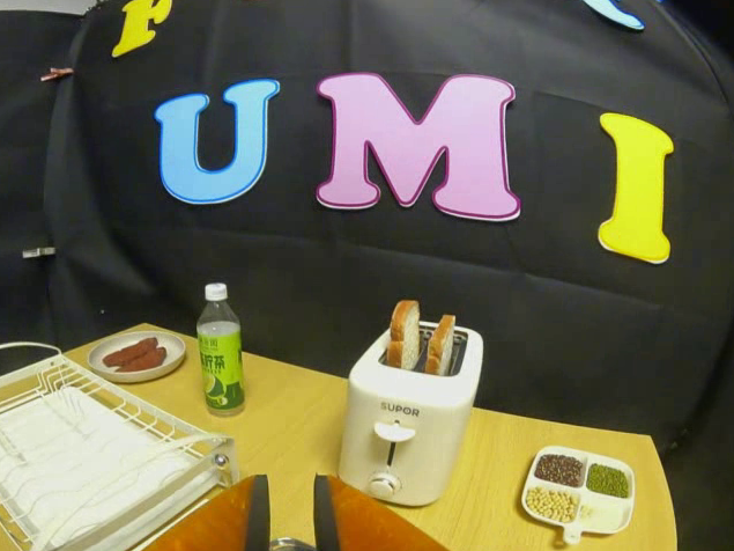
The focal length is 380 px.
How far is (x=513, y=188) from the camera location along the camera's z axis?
22.55 inches

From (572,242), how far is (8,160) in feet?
4.466

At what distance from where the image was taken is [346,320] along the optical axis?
686mm

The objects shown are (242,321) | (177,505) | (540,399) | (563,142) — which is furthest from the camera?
(242,321)

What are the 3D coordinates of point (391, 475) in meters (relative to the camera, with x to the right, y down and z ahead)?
(0.032, 0.217, 0.318)

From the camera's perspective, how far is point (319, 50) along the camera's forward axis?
0.604 metres

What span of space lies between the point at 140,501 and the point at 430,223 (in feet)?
1.909

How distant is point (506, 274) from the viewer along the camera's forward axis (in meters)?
0.598

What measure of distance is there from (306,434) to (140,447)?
0.224m

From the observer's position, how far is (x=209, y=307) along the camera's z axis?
46.1 cm

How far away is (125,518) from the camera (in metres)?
0.193

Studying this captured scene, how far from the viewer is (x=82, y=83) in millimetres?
779

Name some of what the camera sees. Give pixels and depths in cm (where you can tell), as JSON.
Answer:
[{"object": "white wire dish rack", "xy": [78, 453]}, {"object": "green-labelled drink bottle", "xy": [220, 351], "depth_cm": 45.8}, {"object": "white toaster", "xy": [409, 424], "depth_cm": 30.4}, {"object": "small plate", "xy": [136, 355], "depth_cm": 59.6}, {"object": "wooden table", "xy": [286, 418], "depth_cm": 49.7}]

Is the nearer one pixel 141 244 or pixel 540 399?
pixel 540 399

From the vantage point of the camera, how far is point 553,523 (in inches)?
11.03

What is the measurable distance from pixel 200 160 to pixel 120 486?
69.9 centimetres

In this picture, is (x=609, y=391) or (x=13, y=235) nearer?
(x=609, y=391)

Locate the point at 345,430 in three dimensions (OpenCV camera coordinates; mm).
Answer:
(-17, 173, 345)
